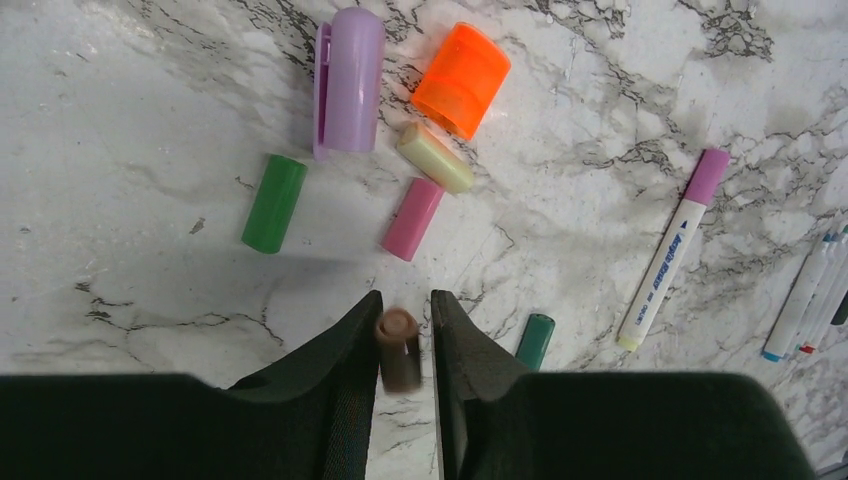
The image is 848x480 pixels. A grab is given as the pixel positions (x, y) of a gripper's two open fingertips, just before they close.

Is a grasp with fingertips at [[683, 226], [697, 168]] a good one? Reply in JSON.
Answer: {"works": false, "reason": "too_narrow"}

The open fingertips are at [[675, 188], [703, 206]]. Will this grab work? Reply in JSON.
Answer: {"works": true}

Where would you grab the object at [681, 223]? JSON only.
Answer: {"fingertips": [[647, 224], [683, 272]]}

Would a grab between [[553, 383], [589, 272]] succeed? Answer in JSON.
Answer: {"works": false, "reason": "misses"}

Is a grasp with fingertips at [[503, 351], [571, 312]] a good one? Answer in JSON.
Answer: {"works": false, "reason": "slips"}

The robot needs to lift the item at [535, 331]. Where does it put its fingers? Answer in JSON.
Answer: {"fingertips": [[524, 362], [544, 298]]}

